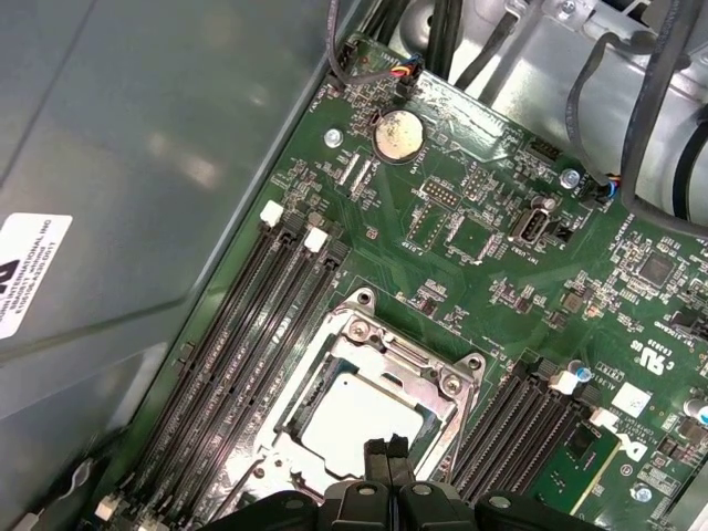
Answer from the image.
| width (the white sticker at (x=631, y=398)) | 13 mm |
